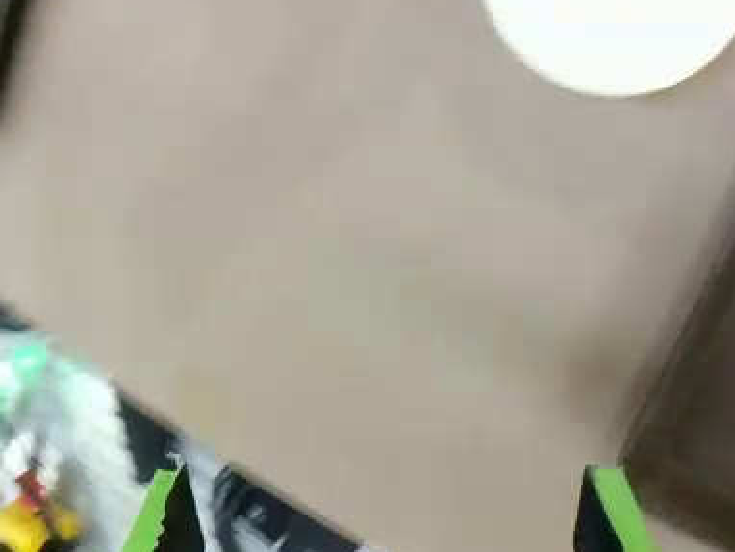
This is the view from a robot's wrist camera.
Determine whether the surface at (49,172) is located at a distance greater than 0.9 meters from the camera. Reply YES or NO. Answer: NO
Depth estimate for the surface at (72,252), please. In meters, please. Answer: about 0.47 meters
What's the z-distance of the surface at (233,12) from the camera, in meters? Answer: about 0.39 meters
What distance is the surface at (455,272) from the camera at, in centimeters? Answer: about 36 centimeters
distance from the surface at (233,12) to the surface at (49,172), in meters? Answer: about 0.19 meters
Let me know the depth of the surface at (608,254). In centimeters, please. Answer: about 32 centimeters
